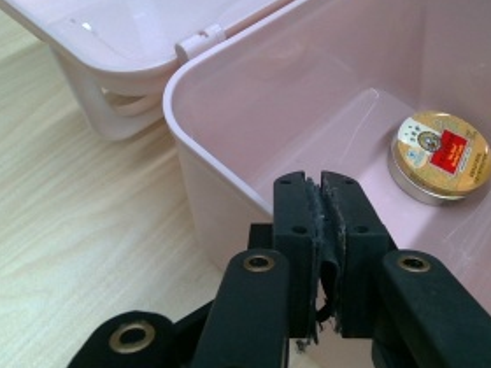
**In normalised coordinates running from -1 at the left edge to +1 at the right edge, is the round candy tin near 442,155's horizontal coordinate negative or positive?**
positive

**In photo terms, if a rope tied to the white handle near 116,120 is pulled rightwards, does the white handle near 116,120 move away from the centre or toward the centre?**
toward the centre

